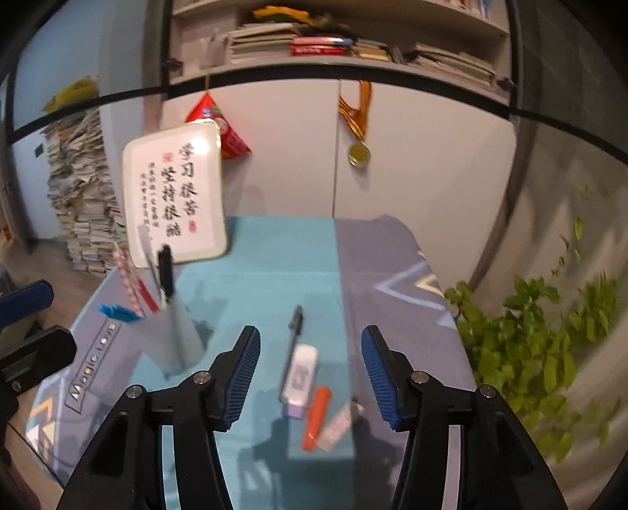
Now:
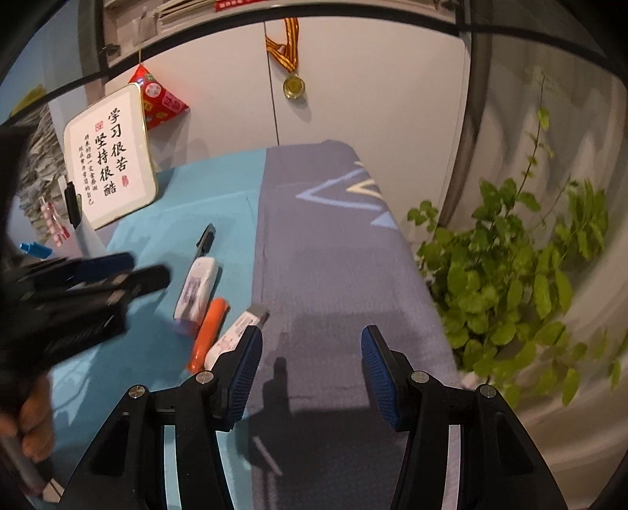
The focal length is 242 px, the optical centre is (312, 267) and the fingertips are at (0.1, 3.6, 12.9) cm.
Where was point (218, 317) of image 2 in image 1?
[324, 405]
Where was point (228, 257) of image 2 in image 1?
[322, 343]
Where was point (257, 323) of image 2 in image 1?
[362, 412]
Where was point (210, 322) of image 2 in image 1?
[319, 409]
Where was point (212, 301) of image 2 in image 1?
[317, 389]
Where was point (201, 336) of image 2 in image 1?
[312, 420]
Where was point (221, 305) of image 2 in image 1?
[327, 394]
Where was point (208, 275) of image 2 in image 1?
[313, 365]
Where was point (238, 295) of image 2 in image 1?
[337, 384]
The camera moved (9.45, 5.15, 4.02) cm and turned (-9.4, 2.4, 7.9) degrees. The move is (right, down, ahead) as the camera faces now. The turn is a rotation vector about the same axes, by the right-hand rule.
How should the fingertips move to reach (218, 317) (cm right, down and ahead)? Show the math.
In image 1: (324, 405)
Lens distortion: too large to triangulate
Depth ~ 18.0 cm
Right of the camera ~ -7.5 cm
Down from the camera ~ 4.0 cm
From the fingertips = (right, down, depth) - fingertips = (-7.5, 4.0, 18.0) - (0.1, 3.6, 12.9) = (-7.6, 0.4, 5.1) cm
Between the fingers? no
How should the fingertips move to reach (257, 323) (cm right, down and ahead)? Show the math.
In image 1: (362, 412)
Lens distortion: too large to triangulate
Depth ~ 17.5 cm
Right of the camera ~ -4.1 cm
Down from the camera ~ 4.2 cm
From the fingertips = (right, down, depth) - fingertips = (-4.1, 4.2, 17.5) - (0.1, 3.6, 12.9) = (-4.2, 0.6, 4.6) cm
Between the fingers? no
